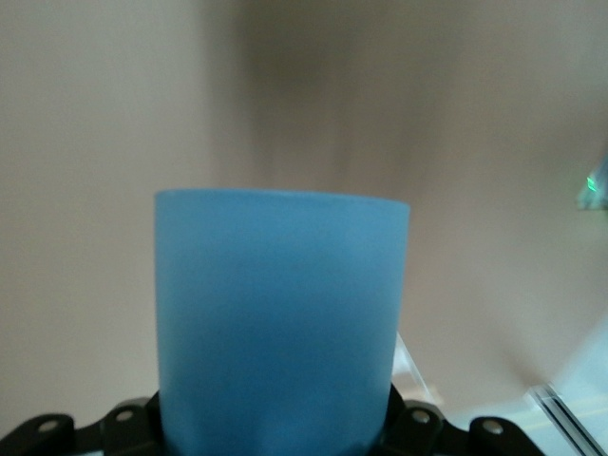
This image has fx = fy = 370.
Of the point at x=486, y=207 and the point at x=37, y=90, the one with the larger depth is the point at x=486, y=207.
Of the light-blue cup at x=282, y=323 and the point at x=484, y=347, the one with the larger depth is the point at x=484, y=347.
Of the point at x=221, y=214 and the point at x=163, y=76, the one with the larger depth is the point at x=163, y=76.
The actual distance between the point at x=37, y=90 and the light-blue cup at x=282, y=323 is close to 335 mm.
